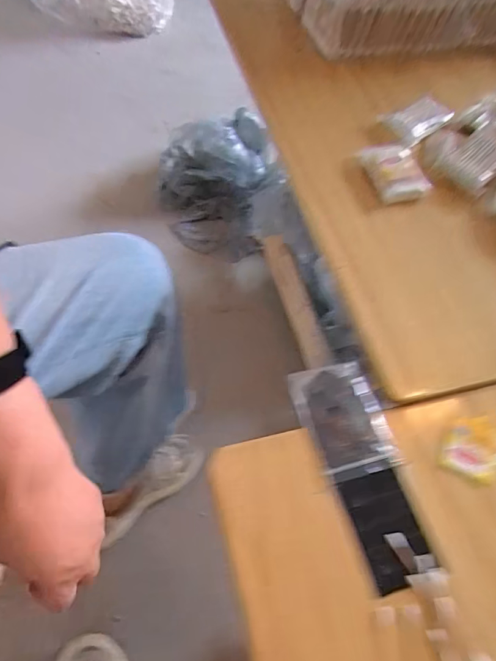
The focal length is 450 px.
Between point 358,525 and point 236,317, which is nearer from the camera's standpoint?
point 358,525

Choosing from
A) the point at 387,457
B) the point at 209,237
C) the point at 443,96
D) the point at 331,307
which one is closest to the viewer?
the point at 387,457

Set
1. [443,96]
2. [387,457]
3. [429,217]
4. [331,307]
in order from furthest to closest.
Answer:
[331,307], [443,96], [429,217], [387,457]

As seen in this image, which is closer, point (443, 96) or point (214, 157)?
point (443, 96)

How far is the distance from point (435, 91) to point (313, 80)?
0.630ft

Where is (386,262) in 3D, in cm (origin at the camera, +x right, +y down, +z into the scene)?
(17.2, -8.4, 55.3)

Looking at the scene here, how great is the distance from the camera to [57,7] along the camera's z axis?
158.6 centimetres

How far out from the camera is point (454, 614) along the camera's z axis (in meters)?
0.322

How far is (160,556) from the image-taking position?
2.648ft

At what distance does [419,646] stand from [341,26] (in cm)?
75.0

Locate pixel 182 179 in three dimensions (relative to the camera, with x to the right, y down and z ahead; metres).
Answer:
(-0.175, -0.403, 1.191)

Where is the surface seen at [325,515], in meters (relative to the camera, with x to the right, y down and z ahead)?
(0.061, 0.147, 0.354)

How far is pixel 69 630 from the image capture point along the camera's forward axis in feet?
2.445

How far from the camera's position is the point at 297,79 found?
0.726 metres

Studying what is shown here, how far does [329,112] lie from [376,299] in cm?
35.2

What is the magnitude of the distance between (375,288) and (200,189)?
2.563 ft

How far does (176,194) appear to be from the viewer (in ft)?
4.013

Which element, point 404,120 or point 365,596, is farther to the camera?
point 404,120

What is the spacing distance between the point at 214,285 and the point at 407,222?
62.0 centimetres

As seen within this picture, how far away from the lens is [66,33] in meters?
1.660

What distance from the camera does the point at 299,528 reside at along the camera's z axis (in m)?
0.348

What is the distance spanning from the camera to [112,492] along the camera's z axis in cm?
69.9

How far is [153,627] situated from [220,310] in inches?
25.17
